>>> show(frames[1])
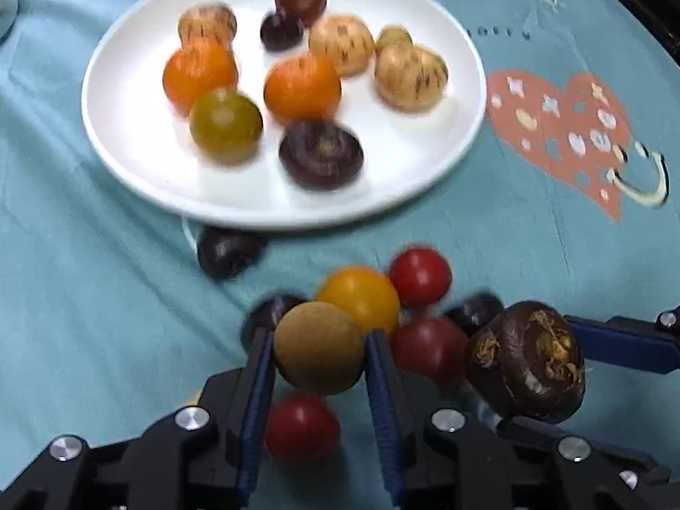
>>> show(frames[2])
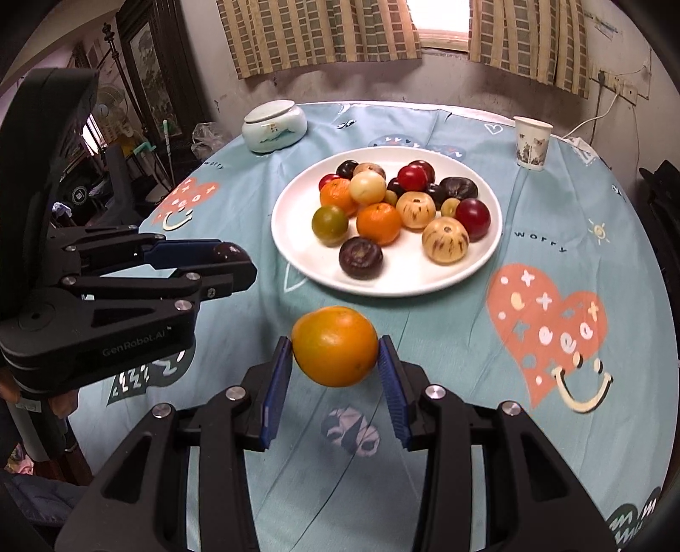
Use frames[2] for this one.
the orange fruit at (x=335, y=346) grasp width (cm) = 3.8
